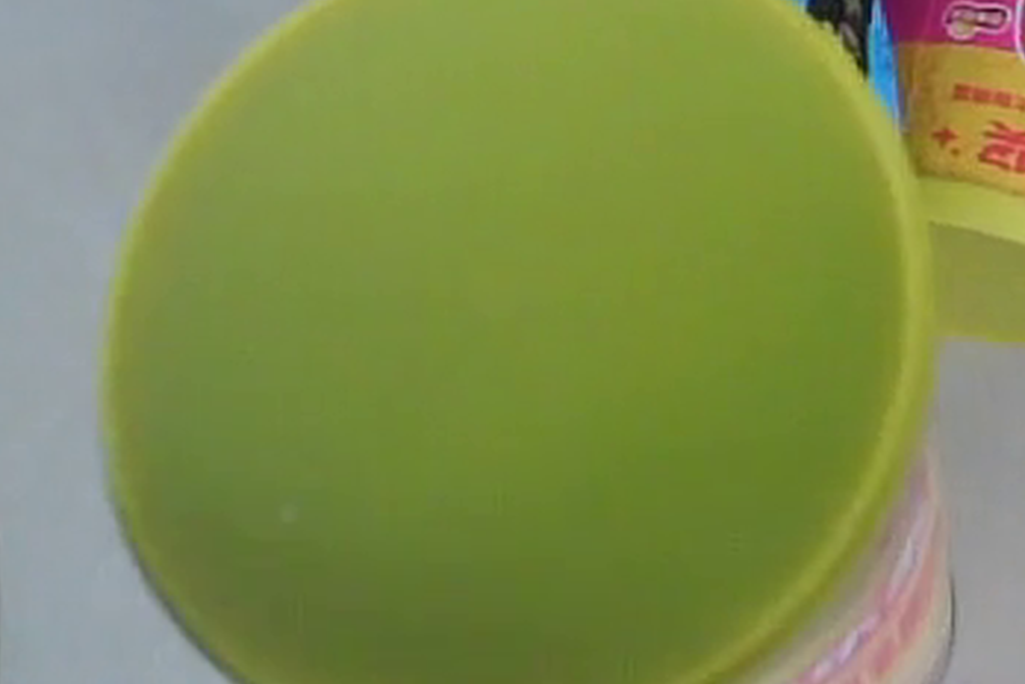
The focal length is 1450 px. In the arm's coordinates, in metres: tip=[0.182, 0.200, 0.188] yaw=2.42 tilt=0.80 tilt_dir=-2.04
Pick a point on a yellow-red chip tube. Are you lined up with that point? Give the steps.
Yellow-red chip tube: pixel (519, 334)
Where the gripper would land if lowered vertically: (597, 570)
Gap right in the picture ≈ -0.003 m
Gap up in the picture ≈ 0.016 m
Picture right, in the arm's axes = (cos(yaw), sin(yaw)) = (cos(2.42), sin(2.42)) = (-0.751, 0.661)
Picture up, in the arm's axes = (-sin(yaw), cos(yaw)) = (-0.661, -0.751)
Move = gap right × picture right + gap up × picture up = -0.003 × (-0.751, 0.661) + 0.016 × (-0.661, -0.751) = (-0.008, -0.014) m
New position = tip + move = (0.182, 0.200) + (-0.008, -0.014) = (0.174, 0.186) m
Distance to move = √((-0.008)² + (-0.014)²) = 0.016 m
Lined up (within 0.02 m)? 0.016 < 0.02, so yes
